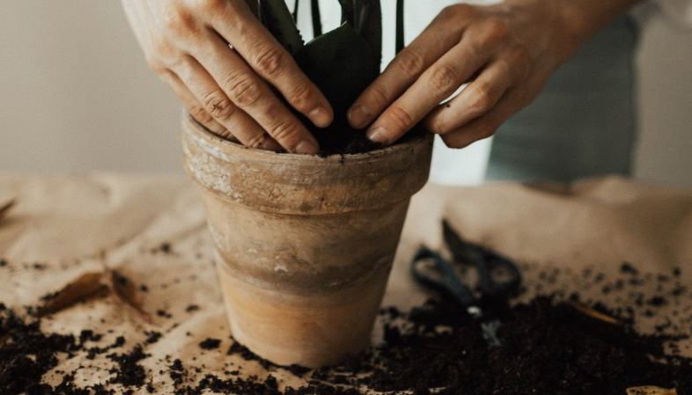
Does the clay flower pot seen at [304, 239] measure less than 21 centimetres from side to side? yes
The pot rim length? 15.3 centimetres
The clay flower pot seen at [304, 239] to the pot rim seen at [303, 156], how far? 6.2 centimetres
